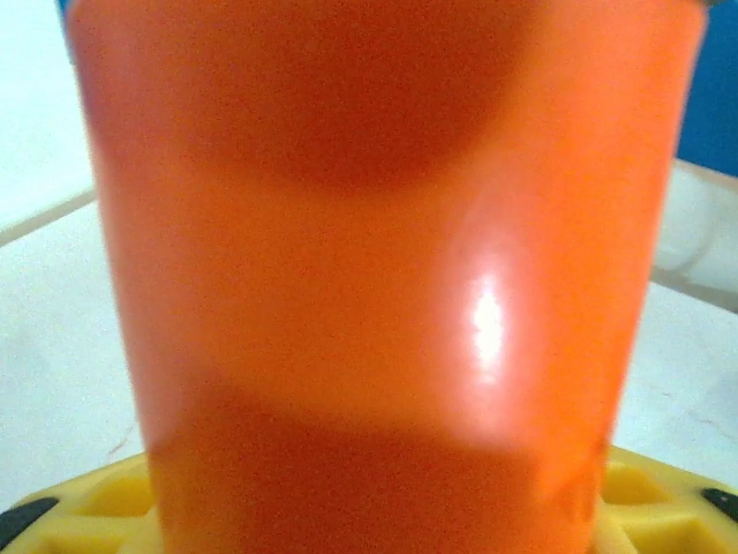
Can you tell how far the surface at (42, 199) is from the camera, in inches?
The depth is 17.1 inches.
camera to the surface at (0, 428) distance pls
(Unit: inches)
11.2 inches, roughly.
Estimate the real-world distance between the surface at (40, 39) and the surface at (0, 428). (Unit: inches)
Just about 12.4 inches.
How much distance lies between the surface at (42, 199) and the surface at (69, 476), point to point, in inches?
I get 11.4 inches.
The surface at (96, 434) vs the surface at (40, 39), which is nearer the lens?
It looks like the surface at (96, 434) is nearer.
